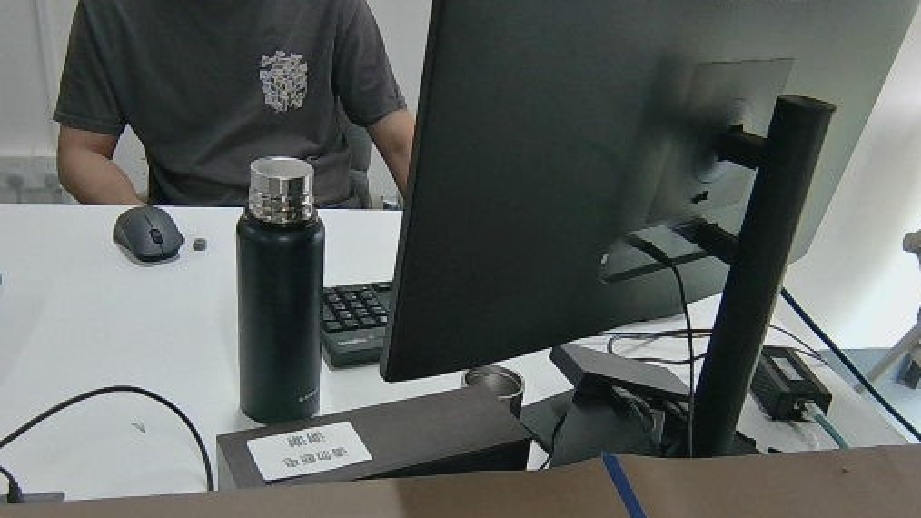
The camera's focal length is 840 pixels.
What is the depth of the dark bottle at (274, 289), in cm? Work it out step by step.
Physical span ≈ 6.5 cm
Opposite edges: (238, 289), (320, 289)
Span in pixels = 320 - 238 = 82 px
Distance = focal length × physical span / span in pixels = 840 × 6.5 / 82 = 66.6 cm
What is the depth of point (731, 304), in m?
0.639
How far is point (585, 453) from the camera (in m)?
0.696
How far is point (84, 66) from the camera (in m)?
1.321
